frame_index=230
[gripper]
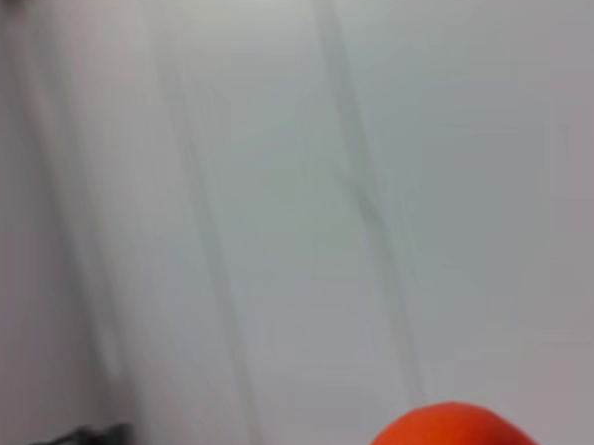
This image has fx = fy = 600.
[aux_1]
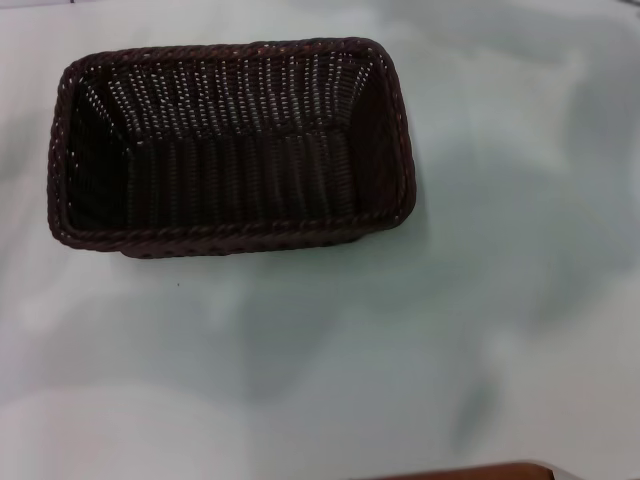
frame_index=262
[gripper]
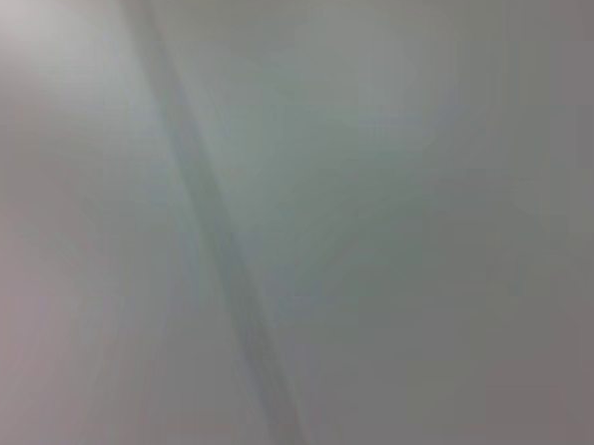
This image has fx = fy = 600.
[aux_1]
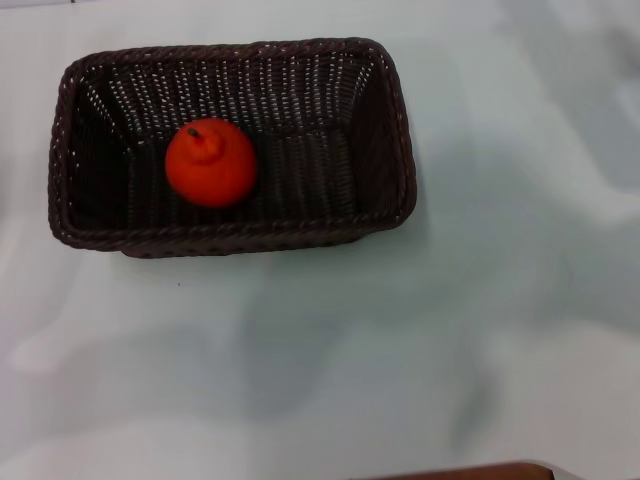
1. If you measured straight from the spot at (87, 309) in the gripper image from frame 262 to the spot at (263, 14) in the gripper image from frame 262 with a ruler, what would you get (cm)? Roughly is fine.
18 cm
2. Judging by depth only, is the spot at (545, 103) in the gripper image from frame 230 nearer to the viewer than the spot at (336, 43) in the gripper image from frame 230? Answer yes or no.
Yes
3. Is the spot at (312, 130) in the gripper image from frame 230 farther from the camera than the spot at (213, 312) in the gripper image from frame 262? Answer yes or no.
Yes
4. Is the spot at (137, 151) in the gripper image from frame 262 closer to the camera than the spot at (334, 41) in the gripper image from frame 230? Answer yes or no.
Yes
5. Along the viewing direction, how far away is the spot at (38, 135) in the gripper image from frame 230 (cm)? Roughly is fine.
84 cm
